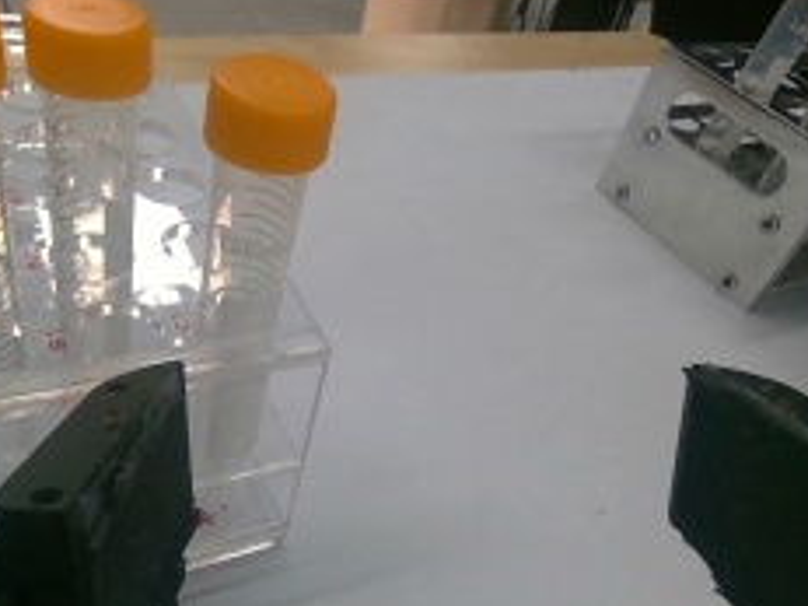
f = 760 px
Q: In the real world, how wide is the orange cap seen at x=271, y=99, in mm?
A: It measures about 20 mm.
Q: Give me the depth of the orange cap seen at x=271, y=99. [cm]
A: That's 11.8 cm.
